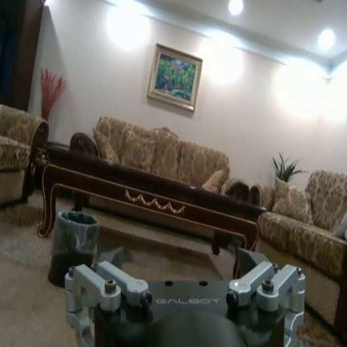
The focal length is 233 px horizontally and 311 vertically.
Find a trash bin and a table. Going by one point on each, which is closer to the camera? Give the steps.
Trash bin: pixel (74, 245), depth ≈ 117.6 cm
Table: pixel (152, 194), depth ≈ 173.8 cm
Depths: 117.6 < 173.8
Closer: trash bin
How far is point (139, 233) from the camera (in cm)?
244.4
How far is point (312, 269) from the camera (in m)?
1.687
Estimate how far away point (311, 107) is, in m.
3.881
